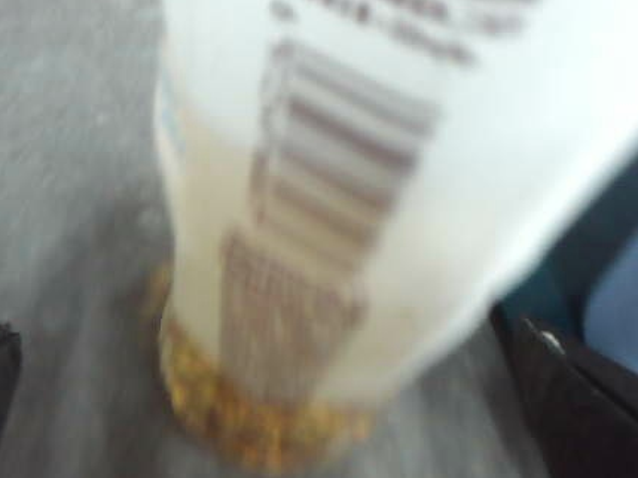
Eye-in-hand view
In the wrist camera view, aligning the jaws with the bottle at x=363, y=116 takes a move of 1 cm to the right and 5 cm up.
